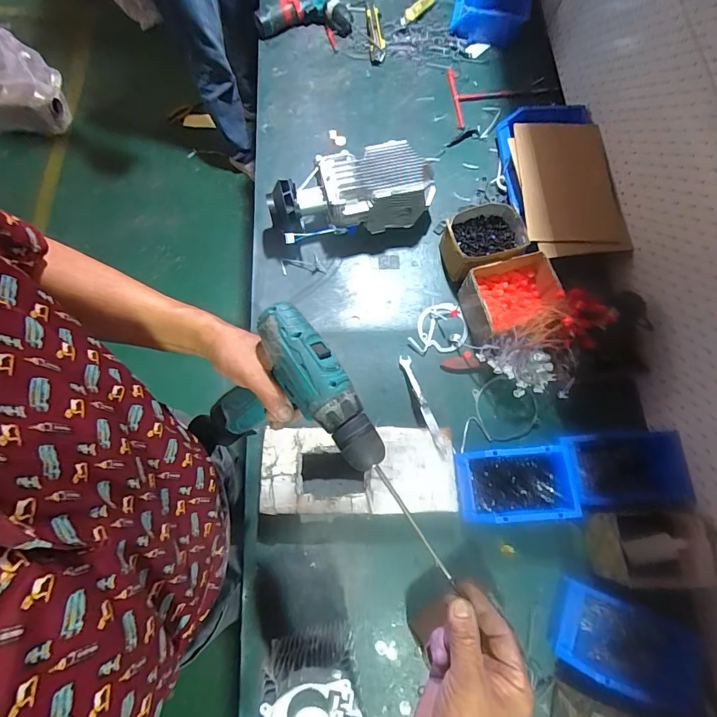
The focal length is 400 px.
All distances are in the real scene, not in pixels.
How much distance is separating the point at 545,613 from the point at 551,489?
20.3 centimetres

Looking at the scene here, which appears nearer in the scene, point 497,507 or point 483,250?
point 497,507

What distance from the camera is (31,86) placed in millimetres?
1551

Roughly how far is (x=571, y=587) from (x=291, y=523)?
481 mm

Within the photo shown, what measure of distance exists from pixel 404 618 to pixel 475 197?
86.0 centimetres

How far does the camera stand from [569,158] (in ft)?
2.797

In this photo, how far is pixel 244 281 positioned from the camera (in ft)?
6.314

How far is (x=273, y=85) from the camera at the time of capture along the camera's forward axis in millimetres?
992

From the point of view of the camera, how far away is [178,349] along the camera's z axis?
0.442m

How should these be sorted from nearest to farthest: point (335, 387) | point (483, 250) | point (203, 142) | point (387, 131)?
point (335, 387) → point (483, 250) → point (387, 131) → point (203, 142)

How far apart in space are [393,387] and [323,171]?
44.2 cm

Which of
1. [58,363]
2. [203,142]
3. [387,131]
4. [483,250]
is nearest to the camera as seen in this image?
[58,363]

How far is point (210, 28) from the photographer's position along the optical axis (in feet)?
3.615

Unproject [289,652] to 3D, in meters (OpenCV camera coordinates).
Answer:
(-0.098, 0.417, 0.571)

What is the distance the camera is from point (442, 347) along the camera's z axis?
31.75 inches

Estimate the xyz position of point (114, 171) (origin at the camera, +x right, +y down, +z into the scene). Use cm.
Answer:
(-107.9, -82.6, 178.5)

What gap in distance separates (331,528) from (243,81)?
149.2 centimetres

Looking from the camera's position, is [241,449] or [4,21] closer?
[241,449]

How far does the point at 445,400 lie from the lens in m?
0.787

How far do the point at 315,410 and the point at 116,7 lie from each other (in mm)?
2201

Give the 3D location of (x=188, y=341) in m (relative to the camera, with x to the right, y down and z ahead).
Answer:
(-0.182, -0.018, 0.431)

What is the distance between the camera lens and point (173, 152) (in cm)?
173.7

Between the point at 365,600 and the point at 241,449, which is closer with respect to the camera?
the point at 365,600
